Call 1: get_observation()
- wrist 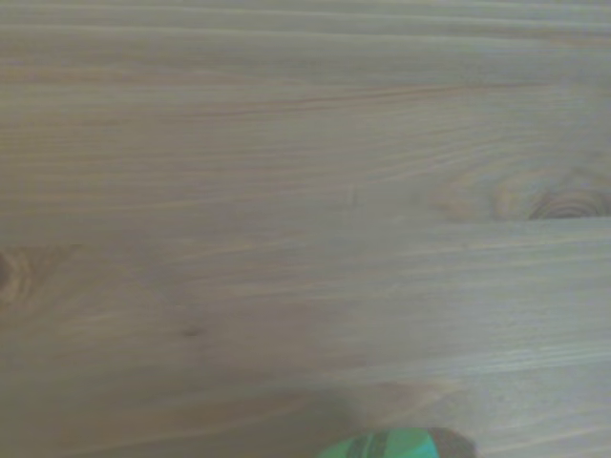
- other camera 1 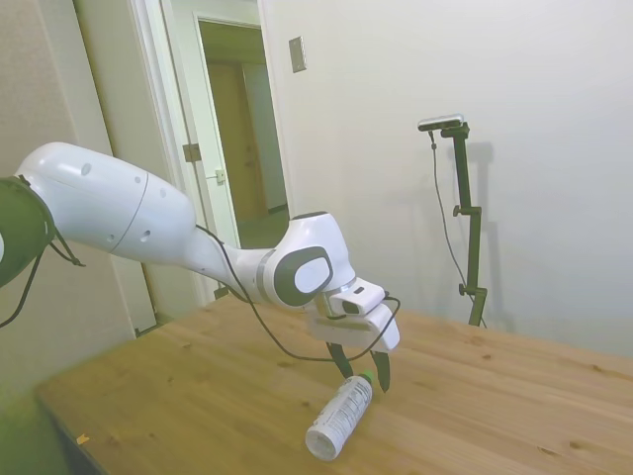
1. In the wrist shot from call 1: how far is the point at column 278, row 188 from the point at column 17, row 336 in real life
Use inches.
3.2 inches.
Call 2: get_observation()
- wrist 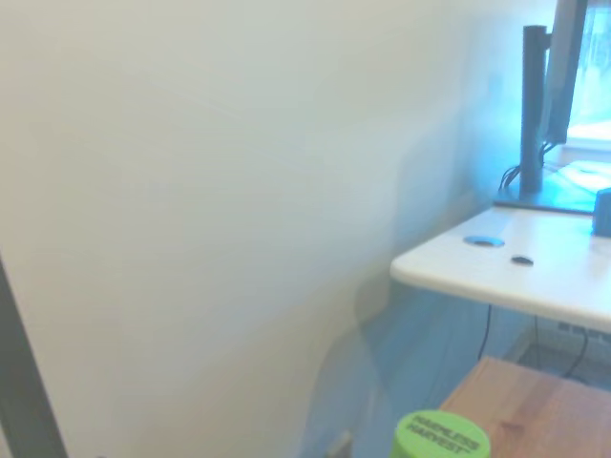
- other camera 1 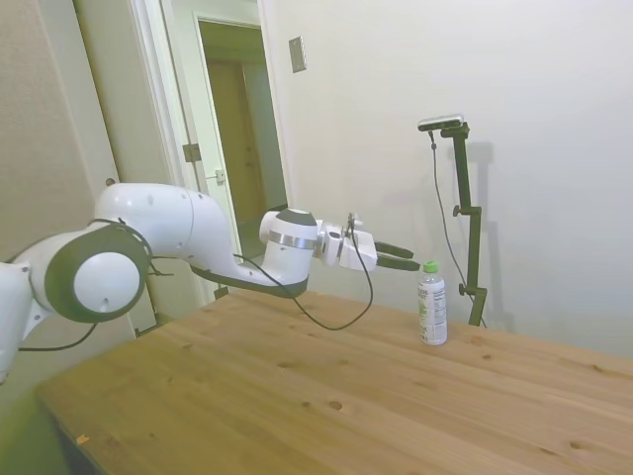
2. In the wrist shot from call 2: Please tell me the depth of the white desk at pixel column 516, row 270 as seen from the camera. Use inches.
34.7 inches.
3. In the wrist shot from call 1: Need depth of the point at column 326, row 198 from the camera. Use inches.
7.0 inches.
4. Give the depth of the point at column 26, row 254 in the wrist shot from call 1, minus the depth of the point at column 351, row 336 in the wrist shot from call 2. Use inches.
-34.1 inches.
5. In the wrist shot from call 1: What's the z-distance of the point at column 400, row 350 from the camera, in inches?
6.8 inches.
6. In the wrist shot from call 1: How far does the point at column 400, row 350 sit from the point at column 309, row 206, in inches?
2.0 inches.
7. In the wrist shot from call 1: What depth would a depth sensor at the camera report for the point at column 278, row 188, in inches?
6.9 inches.
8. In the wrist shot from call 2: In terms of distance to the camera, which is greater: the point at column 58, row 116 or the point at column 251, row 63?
The point at column 251, row 63.
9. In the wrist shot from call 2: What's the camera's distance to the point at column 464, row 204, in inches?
53.7 inches.
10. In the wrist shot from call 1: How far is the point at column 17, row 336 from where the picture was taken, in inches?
6.1 inches.
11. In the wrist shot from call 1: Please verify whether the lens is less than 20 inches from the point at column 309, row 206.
Yes.
